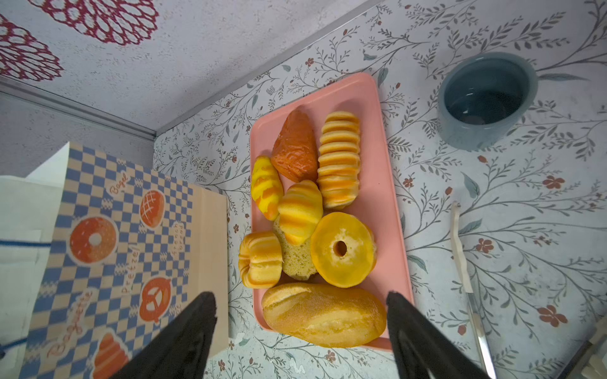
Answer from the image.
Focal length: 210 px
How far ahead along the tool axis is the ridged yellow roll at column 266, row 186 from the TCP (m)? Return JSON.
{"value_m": 0.282}

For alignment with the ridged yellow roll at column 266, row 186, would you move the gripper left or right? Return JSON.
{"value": "left"}

